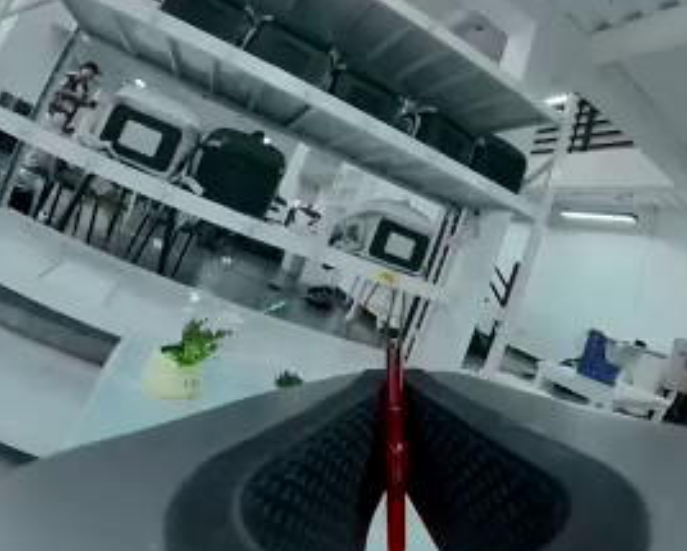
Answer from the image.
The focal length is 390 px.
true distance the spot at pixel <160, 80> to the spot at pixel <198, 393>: 1.35 m
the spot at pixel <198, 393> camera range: 0.83 m
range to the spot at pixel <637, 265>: 4.18 m
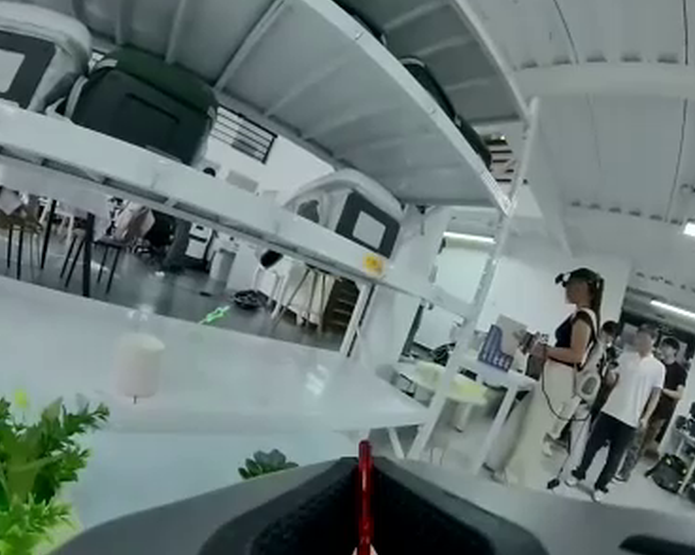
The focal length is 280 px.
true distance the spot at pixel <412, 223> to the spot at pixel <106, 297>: 2.29 m
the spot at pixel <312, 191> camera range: 0.83 m
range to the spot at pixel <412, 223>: 1.45 m
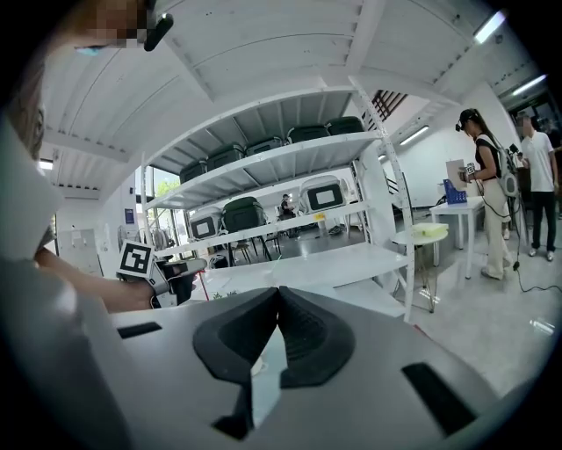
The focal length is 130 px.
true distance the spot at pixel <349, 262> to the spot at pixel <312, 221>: 0.49 m
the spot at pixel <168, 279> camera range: 0.22 m
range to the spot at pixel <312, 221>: 0.73 m
